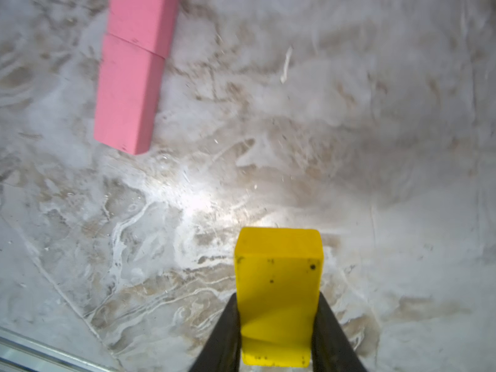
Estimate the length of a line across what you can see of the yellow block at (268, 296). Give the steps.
True size: about 2.9 cm
Edges: (237, 296), (318, 298)
Size in pixels = sqrt((318 - 237)^2 + (298 - 296)^2) = 81 px
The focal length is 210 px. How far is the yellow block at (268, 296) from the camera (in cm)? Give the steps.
Distance from the camera = focal length * true size / size in pixels = 210 * 2.9 / 81 = 7.5 cm
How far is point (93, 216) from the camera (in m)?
0.17
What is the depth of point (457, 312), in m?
0.17
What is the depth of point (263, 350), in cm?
8.3
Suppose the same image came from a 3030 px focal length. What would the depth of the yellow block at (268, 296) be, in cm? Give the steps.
Distance from the camera = focal length * true size / size in pixels = 3030 * 2.9 / 81 = 108.5 cm
